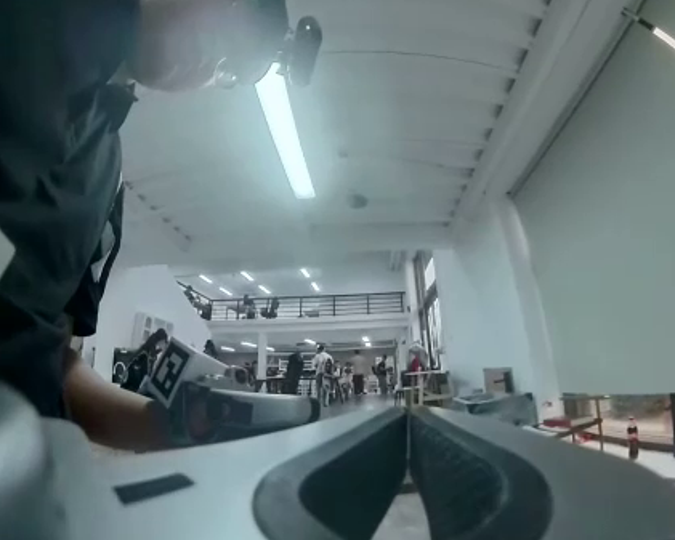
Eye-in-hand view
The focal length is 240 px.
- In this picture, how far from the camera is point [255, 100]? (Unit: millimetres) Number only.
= 1673
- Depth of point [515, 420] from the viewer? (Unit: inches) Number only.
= 45.2
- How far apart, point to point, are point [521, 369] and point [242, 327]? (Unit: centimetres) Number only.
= 486.9
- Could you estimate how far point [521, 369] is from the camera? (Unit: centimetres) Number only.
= 139.9
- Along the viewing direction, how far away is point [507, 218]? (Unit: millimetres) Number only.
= 1787
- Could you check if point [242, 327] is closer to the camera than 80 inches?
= No.
